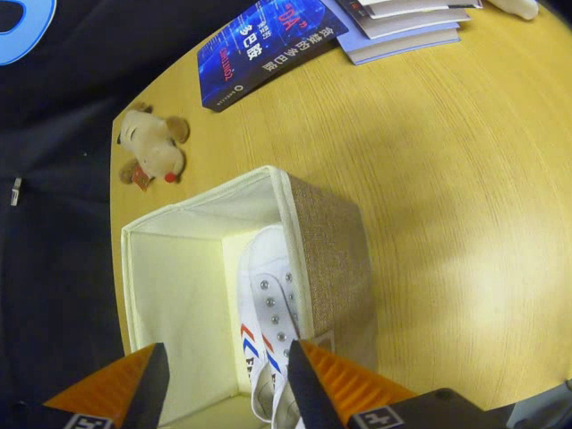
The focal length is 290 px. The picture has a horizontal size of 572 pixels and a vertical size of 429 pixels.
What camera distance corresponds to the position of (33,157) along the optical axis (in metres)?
0.70

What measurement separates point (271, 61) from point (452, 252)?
1.132 feet

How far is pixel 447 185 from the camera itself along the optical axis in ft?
0.88

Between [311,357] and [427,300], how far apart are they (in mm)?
193

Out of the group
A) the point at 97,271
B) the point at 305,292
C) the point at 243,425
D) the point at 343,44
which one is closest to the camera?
the point at 305,292

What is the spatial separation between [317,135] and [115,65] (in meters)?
0.58

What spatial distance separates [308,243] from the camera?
0.18 meters

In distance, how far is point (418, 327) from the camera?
263 millimetres

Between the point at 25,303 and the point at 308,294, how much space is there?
930mm

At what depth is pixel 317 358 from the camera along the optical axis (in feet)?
0.41

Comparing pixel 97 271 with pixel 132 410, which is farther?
pixel 97 271

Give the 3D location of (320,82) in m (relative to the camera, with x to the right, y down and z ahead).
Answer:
(0.054, -0.205, 0.364)

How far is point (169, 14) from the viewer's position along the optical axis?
0.45m

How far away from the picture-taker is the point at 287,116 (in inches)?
15.23

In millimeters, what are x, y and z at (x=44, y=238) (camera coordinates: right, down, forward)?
(-761, 78, 701)

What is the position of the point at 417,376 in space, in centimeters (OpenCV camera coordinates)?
(15.4, 19.2, 24.9)

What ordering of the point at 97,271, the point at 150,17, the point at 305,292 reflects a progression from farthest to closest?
the point at 97,271
the point at 150,17
the point at 305,292

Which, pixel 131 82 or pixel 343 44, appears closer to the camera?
pixel 343 44

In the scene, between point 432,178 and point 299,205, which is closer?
point 299,205

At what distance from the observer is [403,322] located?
273 mm

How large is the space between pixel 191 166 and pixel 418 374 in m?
0.49

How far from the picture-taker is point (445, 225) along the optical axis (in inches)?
10.49

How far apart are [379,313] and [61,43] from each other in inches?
32.64
